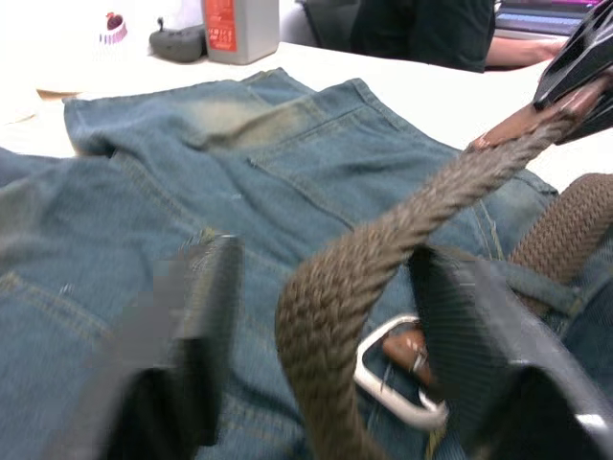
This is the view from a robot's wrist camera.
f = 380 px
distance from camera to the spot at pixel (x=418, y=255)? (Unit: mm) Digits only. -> 90
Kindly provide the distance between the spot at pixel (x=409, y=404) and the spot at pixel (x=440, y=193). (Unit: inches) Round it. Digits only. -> 5
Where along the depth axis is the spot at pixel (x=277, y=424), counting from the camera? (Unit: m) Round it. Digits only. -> 0.16
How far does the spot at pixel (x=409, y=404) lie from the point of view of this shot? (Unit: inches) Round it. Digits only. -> 6
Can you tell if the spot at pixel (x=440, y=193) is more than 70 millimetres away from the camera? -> yep
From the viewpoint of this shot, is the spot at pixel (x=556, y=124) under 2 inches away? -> nope
